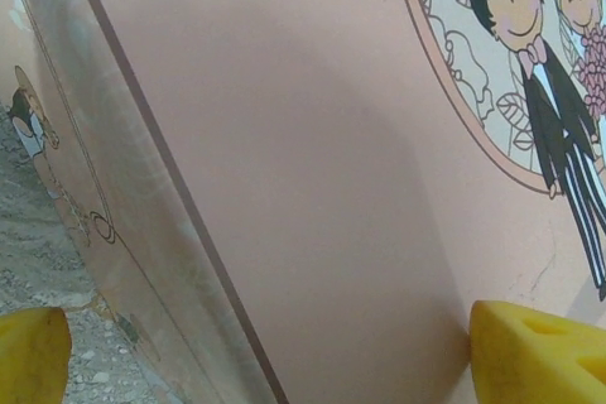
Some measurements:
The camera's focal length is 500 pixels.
So how far away from us is the lid seen at (288, 96) in this picture? Report lengths in meters. Round it.
It's roughly 0.08 m from the lens.
aim check on the lid seen at (288, 96), tolerance 0.028 m
No.
